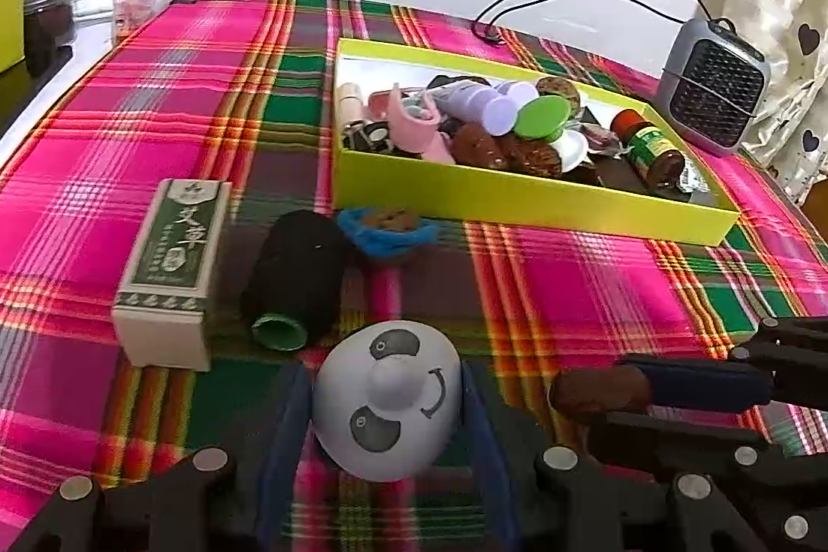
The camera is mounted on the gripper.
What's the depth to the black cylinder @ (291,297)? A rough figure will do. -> Around 15 centimetres.
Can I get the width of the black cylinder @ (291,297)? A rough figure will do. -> Around 3 centimetres, I'd say.
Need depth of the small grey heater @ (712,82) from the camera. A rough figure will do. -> Its depth is about 37 centimetres.
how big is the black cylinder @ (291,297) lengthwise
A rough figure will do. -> Approximately 5 centimetres.
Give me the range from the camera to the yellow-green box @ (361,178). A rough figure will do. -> 21 centimetres, roughly.
